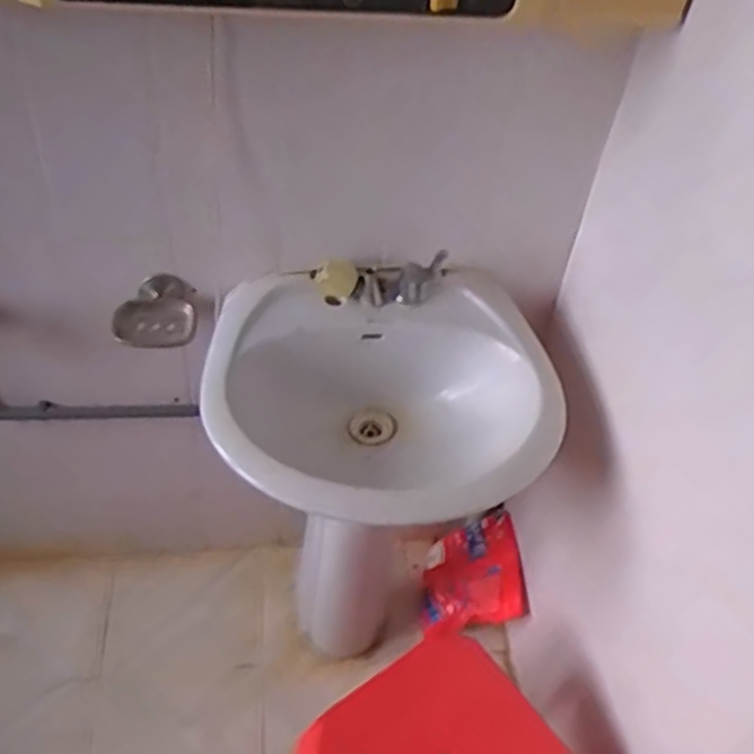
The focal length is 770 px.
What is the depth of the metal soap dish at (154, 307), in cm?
114.4
